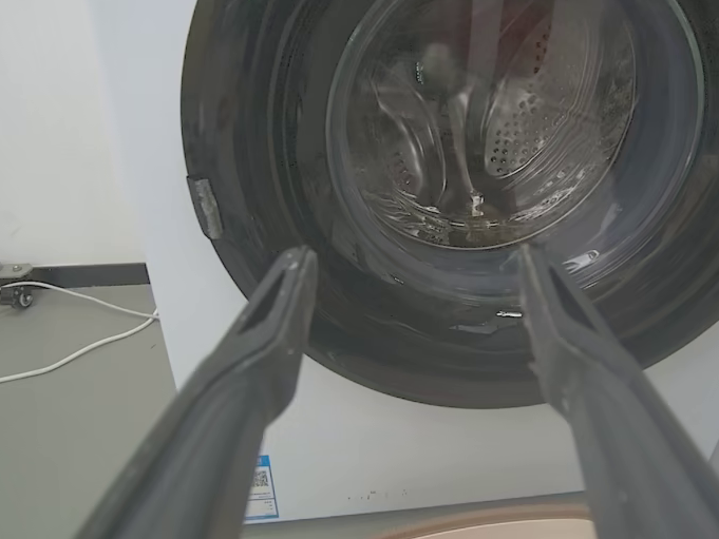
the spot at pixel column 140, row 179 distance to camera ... 43 cm.
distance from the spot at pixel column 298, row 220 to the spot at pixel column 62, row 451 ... 64 cm.
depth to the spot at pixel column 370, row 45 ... 39 cm.
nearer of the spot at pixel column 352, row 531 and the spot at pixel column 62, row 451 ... The spot at pixel column 352, row 531.
